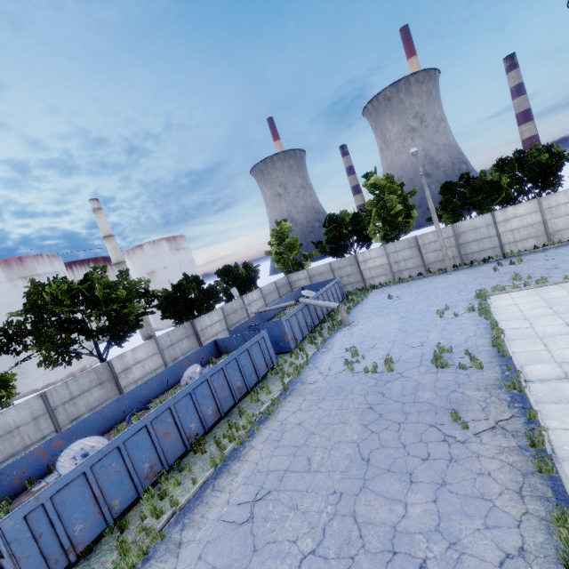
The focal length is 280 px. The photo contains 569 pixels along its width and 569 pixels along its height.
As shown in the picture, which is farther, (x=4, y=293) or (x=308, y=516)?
(x=4, y=293)

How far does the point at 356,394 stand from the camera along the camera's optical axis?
11.0 metres

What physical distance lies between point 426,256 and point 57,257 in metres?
49.4

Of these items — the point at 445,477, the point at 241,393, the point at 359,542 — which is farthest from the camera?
the point at 241,393

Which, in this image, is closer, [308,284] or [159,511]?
[159,511]

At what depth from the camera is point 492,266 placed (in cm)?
2166

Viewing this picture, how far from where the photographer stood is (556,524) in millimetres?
4918

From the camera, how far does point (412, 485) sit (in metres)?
6.54

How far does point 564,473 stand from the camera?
5551 mm

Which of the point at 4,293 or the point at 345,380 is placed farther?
the point at 4,293

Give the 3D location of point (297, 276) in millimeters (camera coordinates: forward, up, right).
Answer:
(32875, 976, 1490)

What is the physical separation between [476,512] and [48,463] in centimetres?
1381

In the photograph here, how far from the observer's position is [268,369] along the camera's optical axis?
15766mm

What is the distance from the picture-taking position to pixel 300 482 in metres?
7.74

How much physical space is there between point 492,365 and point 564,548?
6.14 m

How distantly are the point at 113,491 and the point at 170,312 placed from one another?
14.9 meters

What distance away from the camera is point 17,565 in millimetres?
6645

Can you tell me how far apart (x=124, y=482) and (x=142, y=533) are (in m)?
1.62

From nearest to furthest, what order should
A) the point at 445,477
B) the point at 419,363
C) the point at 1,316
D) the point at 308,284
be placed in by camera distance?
the point at 445,477 → the point at 419,363 → the point at 308,284 → the point at 1,316

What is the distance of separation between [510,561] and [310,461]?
187 inches

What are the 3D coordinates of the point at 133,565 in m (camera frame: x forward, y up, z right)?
(6.91, -6.83, -3.66)

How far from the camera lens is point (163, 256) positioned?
184 ft

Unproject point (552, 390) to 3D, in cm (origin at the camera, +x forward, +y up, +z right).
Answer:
(786, -293, 740)
